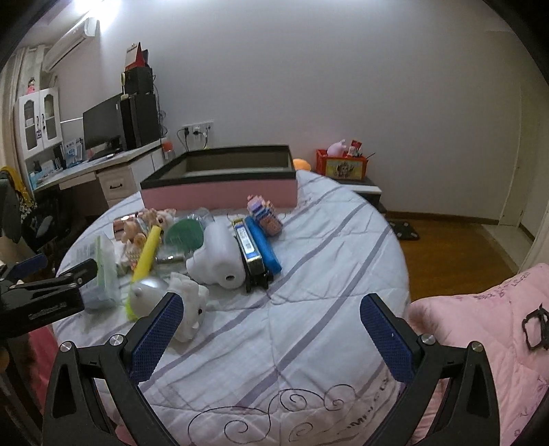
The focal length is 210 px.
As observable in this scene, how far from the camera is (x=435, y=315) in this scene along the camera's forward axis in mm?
300

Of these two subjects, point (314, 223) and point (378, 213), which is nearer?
point (314, 223)

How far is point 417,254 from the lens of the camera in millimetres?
1240

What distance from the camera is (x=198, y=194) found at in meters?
0.33

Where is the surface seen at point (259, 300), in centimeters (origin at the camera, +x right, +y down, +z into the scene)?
(-1.0, 5.9, 18.5)

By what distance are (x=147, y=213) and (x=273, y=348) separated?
210 mm

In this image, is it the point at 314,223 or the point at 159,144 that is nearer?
the point at 314,223

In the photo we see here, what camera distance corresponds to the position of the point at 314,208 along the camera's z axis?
32.5 centimetres

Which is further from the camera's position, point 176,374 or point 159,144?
point 159,144

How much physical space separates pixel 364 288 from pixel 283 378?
0.11 meters

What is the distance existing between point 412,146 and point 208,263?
178.8 cm

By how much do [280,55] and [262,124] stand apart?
0.53 meters

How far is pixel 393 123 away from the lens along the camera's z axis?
3.995 feet

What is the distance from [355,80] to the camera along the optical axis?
3.532 feet

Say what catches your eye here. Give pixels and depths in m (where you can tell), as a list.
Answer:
- striped white bedcover (309, 273): 0.210 m
- white plastic toy (215, 257): 0.181 m
- green label (100, 270)
- silver dome (151, 299): 0.139 m
- yellow bar (148, 253): 0.193 m
- blue roll (265, 250): 0.214 m

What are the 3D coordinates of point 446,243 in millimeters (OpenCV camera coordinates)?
(1493, 69, 1323)

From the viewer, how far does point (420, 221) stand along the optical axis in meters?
1.61

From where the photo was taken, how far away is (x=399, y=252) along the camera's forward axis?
0.765 ft
